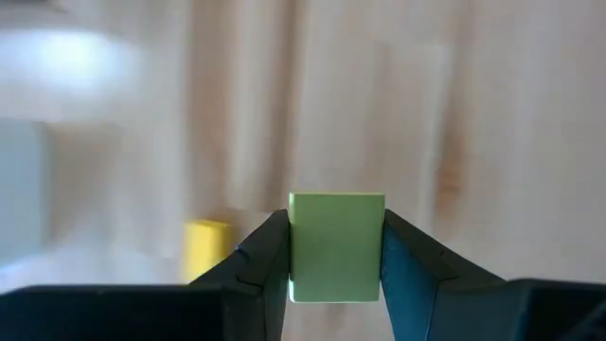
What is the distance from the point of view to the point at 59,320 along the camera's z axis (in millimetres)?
35

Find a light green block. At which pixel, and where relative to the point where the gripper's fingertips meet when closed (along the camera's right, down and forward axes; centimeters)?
(337, 247), offset (0.0, 0.4, -1.5)

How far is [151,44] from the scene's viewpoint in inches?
8.99

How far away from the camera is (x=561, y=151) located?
0.514ft

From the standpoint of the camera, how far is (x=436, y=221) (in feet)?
0.581

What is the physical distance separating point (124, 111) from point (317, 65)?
0.522 feet

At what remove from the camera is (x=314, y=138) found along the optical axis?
0.641 ft

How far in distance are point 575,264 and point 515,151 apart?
0.066m

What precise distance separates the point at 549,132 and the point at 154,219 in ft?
0.866

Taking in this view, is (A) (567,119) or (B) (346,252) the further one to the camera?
(A) (567,119)

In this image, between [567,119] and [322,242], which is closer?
[322,242]

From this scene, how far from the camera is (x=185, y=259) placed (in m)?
0.233

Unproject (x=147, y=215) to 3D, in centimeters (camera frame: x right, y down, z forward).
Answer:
(-12.5, 3.3, 24.1)

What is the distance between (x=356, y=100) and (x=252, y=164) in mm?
81

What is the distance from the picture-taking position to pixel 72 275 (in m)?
0.270

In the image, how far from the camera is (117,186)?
24.8 cm

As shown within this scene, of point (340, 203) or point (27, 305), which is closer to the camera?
point (27, 305)

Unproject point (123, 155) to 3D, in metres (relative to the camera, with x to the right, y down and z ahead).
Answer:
(-0.145, -0.014, 0.244)
